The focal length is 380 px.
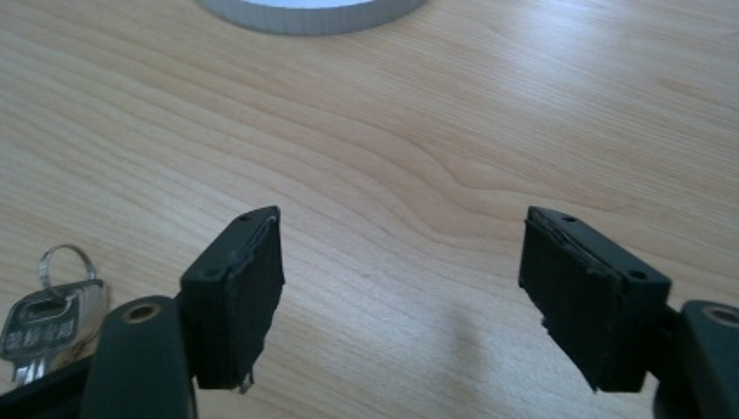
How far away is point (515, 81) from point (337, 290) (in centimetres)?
13.8

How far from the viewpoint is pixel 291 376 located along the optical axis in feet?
0.396

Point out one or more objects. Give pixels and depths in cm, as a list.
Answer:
- key (47, 329): 11.5 cm

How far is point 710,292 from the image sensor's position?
5.44 inches

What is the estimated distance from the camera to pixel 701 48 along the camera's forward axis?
0.678 ft

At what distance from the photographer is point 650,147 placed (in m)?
0.171

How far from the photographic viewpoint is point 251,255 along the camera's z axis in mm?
76

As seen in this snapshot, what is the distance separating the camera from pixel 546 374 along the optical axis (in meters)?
0.123

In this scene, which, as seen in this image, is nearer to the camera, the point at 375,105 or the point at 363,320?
the point at 363,320

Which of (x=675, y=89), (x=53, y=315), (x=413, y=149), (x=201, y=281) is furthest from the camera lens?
(x=675, y=89)

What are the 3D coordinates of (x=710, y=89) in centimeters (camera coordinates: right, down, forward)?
(17.3, -6.0, 19.1)

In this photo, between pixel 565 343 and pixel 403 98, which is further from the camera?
pixel 403 98

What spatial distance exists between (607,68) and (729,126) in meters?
0.060

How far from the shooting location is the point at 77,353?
11.7 cm

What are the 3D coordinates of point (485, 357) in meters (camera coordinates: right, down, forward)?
(0.039, 0.049, 0.125)

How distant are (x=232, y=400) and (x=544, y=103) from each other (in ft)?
0.593

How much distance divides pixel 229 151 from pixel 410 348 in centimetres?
11.0

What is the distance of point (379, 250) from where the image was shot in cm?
14.3
